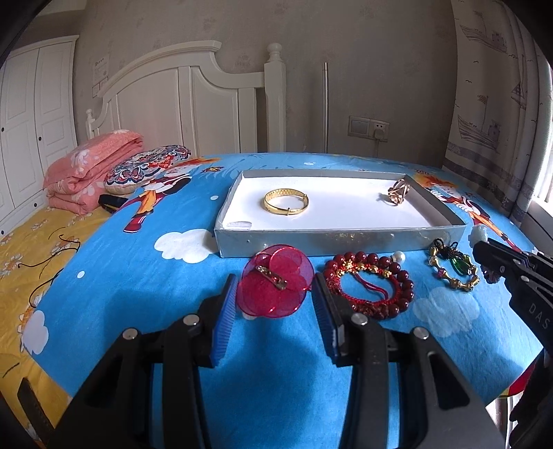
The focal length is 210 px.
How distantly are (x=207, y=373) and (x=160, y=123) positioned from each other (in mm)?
1204

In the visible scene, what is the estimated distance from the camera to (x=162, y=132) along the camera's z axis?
0.960m

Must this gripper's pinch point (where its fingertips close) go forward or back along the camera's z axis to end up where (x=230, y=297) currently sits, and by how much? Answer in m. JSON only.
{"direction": "back", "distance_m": 0.033}

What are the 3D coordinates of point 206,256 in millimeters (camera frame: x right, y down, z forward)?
(-71, 30, 211)

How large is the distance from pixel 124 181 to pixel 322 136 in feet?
2.455

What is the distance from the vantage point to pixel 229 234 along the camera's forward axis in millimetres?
190

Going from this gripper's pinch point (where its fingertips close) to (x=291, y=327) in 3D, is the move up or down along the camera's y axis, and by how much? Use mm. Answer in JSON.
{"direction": "down", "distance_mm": 37}

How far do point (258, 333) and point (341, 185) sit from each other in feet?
0.877

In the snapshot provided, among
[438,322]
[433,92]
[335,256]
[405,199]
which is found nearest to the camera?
[438,322]

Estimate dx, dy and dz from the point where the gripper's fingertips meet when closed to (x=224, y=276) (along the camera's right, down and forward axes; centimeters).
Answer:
(-4.6, 1.0, 5.6)

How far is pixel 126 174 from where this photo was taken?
0.586 meters

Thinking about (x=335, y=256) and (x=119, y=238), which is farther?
(x=119, y=238)

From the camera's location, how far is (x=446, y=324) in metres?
0.123

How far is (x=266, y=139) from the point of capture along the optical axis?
87.4cm

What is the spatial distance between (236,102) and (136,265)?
0.845 meters

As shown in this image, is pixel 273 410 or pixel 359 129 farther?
pixel 359 129

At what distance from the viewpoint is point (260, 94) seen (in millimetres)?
774

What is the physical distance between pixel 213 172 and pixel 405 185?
0.366 meters

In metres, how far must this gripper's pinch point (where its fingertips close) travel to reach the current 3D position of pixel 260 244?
0.069

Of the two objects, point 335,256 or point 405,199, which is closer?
point 335,256

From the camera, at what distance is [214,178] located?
1.303 feet

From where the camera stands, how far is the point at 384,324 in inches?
5.36

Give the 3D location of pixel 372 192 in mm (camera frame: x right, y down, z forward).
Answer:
(159, -57, 323)

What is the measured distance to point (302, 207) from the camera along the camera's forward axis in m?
0.284

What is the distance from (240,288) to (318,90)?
2.921ft

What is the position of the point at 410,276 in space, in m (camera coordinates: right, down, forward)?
(0.131, 0.048, 0.175)

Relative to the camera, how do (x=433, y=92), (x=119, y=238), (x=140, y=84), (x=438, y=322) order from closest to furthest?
1. (x=438, y=322)
2. (x=119, y=238)
3. (x=433, y=92)
4. (x=140, y=84)
